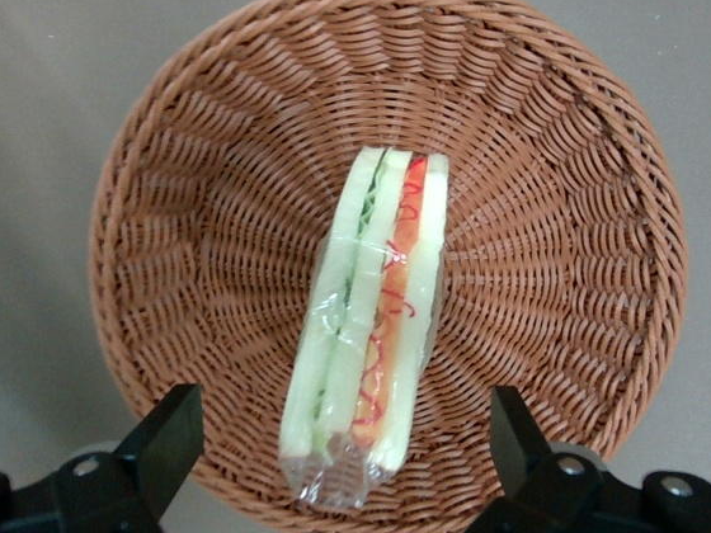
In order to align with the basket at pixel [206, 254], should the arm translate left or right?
Left
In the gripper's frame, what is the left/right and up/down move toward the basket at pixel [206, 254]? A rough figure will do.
Left by 0.09 meters / up by 0.02 meters
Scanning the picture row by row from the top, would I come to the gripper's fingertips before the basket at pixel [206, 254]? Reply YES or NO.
NO
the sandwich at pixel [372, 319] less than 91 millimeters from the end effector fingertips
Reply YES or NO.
YES
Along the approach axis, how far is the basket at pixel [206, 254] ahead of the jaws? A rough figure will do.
0.13 meters
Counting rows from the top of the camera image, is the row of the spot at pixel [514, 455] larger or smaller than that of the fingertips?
Larger
